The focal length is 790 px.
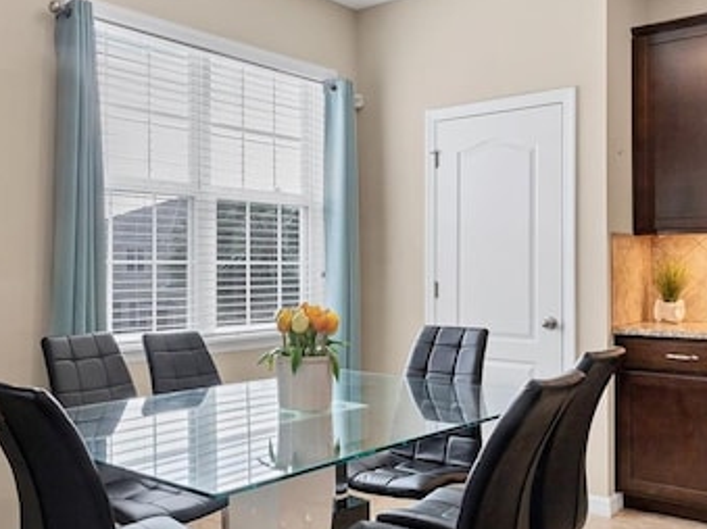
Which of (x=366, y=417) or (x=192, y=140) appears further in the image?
(x=192, y=140)

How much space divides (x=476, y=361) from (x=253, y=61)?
201 cm

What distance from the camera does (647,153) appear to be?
450cm

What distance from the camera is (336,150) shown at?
470 cm

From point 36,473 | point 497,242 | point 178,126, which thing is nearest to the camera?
point 36,473

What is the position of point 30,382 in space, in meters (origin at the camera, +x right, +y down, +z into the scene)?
(-1.33, 0.49, 3.11)

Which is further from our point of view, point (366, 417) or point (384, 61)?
point (384, 61)

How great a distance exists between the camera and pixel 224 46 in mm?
4009

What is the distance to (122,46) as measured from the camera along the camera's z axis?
140 inches

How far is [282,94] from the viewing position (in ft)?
14.9

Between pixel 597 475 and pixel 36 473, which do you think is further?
pixel 597 475

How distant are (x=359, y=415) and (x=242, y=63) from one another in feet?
7.67

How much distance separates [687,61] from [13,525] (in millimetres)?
3981

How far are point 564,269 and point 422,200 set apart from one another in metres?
0.95

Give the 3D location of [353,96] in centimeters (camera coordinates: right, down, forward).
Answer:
(-1, -102, 485)

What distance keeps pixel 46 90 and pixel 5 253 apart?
71 centimetres

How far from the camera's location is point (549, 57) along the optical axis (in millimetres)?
4366

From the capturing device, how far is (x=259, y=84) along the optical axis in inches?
172

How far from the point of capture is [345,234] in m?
4.71

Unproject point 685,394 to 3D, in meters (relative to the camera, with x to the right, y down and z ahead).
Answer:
(1.60, 0.64, 4.13)

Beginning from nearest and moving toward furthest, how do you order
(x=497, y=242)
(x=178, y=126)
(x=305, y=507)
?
(x=305, y=507), (x=178, y=126), (x=497, y=242)

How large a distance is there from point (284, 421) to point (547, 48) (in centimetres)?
279

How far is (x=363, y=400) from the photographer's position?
9.49 ft
